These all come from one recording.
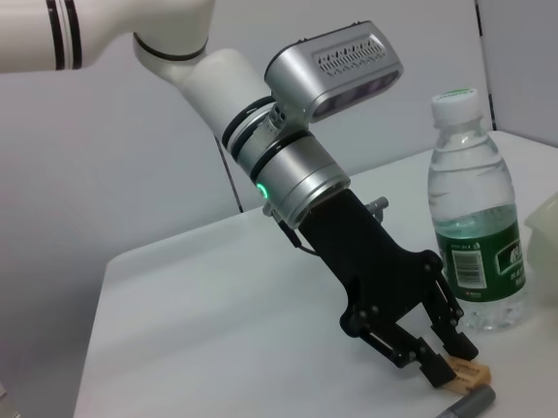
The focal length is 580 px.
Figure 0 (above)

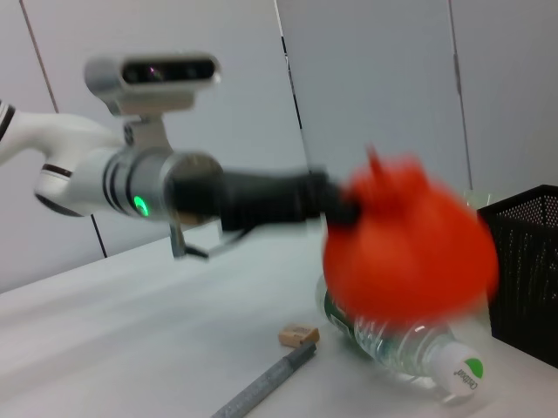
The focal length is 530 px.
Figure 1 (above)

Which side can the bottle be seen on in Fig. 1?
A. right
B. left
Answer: A
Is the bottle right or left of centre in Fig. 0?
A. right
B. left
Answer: A
